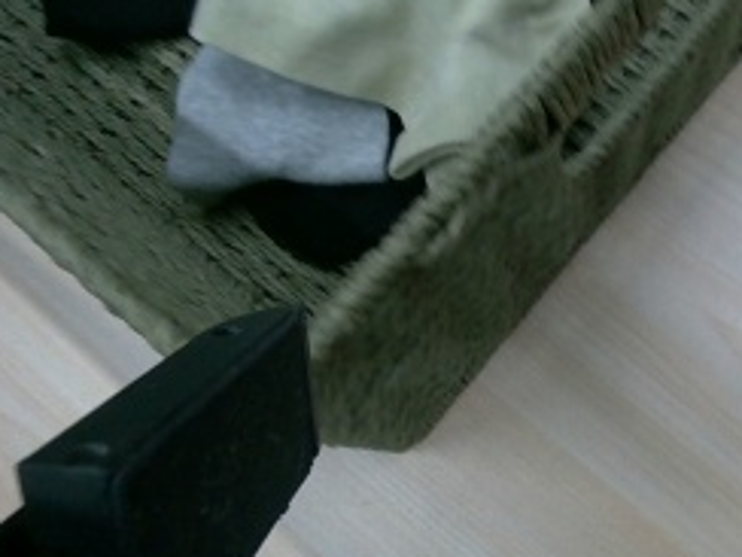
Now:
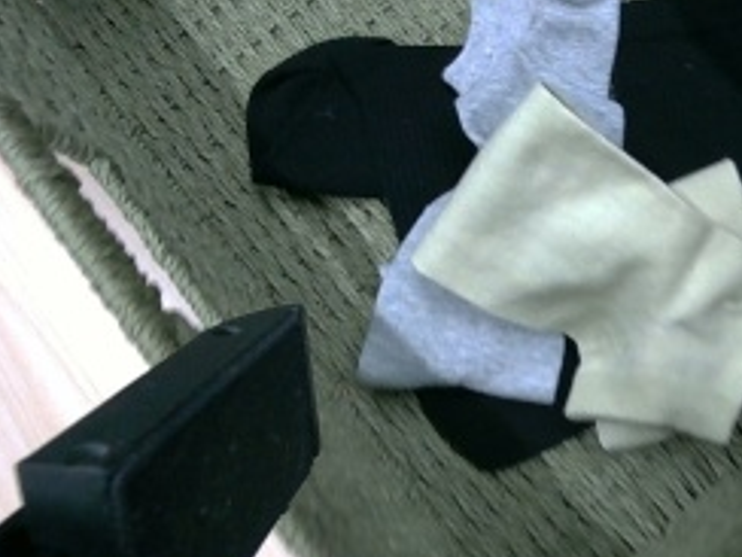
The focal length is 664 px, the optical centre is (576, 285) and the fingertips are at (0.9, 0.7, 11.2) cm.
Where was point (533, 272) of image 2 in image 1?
[314, 12]
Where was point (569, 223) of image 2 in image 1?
out of view
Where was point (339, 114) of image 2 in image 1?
out of view
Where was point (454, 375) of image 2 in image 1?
[271, 163]
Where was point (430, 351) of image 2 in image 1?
[241, 142]
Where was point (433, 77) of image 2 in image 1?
out of view
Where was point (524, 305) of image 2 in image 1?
[320, 61]
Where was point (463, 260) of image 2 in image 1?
[240, 16]
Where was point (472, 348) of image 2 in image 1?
[285, 131]
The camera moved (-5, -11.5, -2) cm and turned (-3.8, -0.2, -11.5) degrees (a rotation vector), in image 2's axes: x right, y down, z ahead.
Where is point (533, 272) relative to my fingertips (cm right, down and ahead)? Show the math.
Match in image 1: (314, 12)
Lens distortion: small
With the camera's turn undone = (314, 12) rotated by (3.8, 0.2, 11.5) degrees = (374, -89)
Parallax in y = -89 − 272 = -361 px
Pixels from centre = -89 − 285 = -374 px
Depth = (focal length × move down − pixels from centre × move ahead) ÷ parallax = (664 × (-11.5) − (-374) × (-2)) ÷ (-361) = (-7636 − 748) ÷ (-361) = -8384 ÷ (-361) = 23.2 cm
Right of the camera = (x − centre x) × depth ÷ focal length = (533 − 576) × 23.2 ÷ 664 = -1.5 cm
Down from the camera = (y − centre y) × depth ÷ focal length = (272 − 285) × 23.2 ÷ 664 = -0.5 cm
Offset = (right, down, depth) − fingertips = (-1.5, -0.5, 23.2) − (0.9, 0.7, 11.2) = (-2.4, -1.2, 12.0) cm
Between the fingers? no
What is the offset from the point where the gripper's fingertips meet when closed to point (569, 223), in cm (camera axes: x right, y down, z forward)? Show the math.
Match in image 1: out of view, so can't triangulate
Depth by eye ≈ 22.1 cm
Right of the camera = (x − centre x) × depth ÷ focal length = (569 − 576) × 22.1 ÷ 664 = -0.2 cm
Down from the camera = (y − centre y) × depth ÷ focal length = (223 − 285) × 22.1 ÷ 664 = -2.1 cm
Offset = (right, down, depth) − fingertips = (-0.2, -2.1, 22.1) − (0.9, 0.7, 11.2) = (-1.1, -2.8, 10.9) cm
Between the fingers? no
